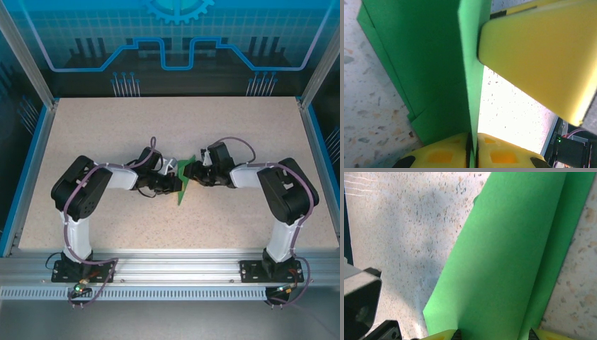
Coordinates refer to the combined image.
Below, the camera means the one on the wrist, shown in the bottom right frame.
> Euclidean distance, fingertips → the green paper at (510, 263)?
4.0 centimeters
